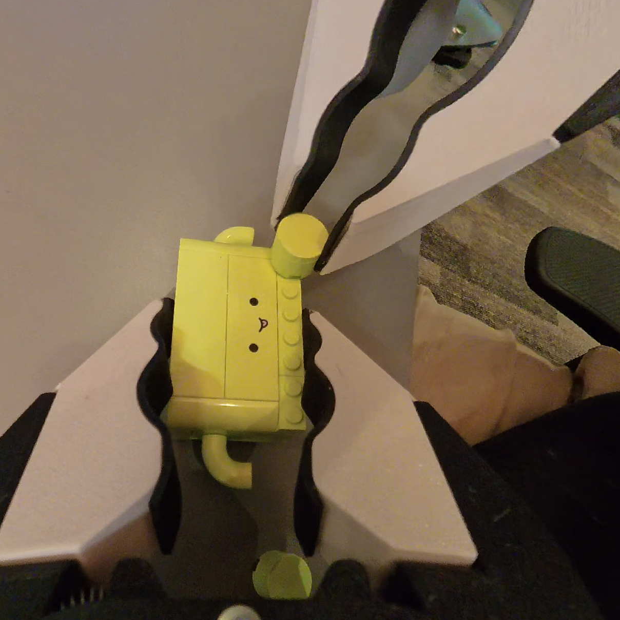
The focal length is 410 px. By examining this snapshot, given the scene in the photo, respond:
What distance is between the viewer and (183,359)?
11.5cm

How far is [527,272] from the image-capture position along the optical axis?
36.1 cm

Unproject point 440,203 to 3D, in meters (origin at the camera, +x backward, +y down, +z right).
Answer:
(-0.111, -0.025, 0.030)

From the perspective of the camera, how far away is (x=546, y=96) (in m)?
0.095

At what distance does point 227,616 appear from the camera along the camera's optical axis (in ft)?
0.154

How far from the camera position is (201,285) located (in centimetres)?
12.7

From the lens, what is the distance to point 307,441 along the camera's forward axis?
0.085 meters

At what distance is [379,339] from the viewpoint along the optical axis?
8.01 inches

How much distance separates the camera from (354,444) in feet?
0.267

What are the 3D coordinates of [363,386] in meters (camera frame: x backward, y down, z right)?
(-0.099, 0.019, 0.011)

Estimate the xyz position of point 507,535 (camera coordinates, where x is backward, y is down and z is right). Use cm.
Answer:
(-6.8, 3.7, 3.0)

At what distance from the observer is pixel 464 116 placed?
0.331 feet
